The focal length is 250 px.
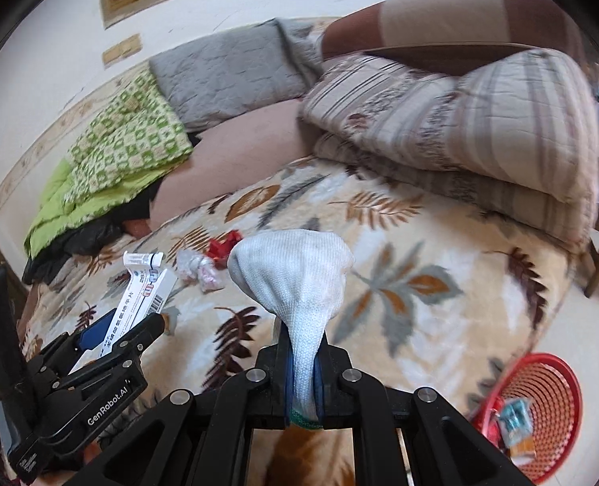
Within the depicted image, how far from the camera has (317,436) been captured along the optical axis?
156 millimetres

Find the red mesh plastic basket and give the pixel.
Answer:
(550, 383)

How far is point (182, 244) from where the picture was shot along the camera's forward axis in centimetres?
48.2

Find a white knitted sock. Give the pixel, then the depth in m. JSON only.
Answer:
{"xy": [298, 275], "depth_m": 0.099}

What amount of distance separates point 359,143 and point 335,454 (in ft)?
1.792

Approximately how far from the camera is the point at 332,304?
0.099 meters

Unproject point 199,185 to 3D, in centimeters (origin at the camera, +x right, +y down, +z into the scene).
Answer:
(-28.8, -17.2, 65.9)

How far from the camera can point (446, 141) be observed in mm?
275

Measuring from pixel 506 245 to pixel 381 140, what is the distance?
0.980ft

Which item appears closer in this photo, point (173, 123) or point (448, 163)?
point (448, 163)

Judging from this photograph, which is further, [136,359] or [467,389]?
[467,389]

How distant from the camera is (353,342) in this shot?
0.221 metres

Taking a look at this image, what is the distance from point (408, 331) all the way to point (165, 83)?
2.981 feet

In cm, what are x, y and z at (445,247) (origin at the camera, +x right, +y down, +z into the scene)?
(19.6, 0.3, 28.8)

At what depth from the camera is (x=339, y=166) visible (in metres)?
0.624

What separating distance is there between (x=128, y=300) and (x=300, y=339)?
6.48 inches

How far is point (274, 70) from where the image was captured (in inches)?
27.89

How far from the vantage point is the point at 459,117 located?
0.250m

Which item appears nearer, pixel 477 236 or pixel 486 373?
pixel 486 373
